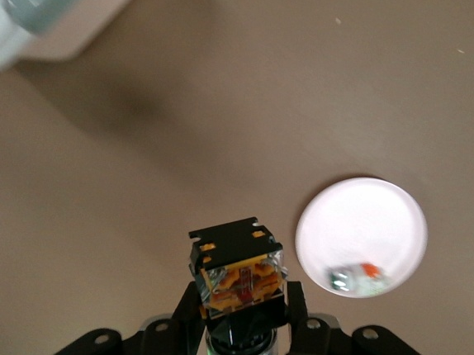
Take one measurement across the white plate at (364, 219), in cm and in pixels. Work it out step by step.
Physical span ≈ 19.0 cm
Edges: (296, 237), (426, 237)
Apparent span = 426 - 296 = 130 px
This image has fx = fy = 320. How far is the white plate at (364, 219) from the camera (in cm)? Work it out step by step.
Distance from the camera = focal length × physical span / apparent span = 320 × 19.0 / 130 = 46.8 cm
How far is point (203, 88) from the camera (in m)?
0.427
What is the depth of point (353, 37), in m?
0.414
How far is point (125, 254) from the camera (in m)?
0.479
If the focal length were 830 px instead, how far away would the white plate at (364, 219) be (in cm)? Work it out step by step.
Distance from the camera = focal length × physical span / apparent span = 830 × 19.0 / 130 = 121.3 cm
